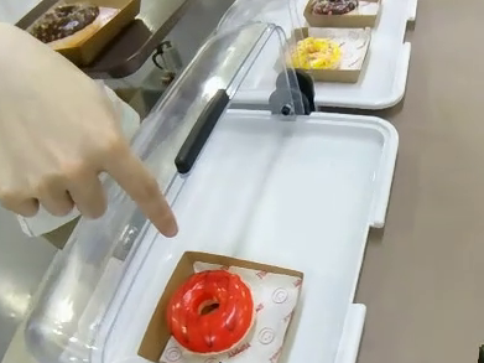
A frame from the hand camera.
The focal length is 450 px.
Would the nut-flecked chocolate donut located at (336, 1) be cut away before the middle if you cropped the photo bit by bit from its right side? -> Yes
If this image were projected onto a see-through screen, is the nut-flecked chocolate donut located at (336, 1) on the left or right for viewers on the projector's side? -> Right
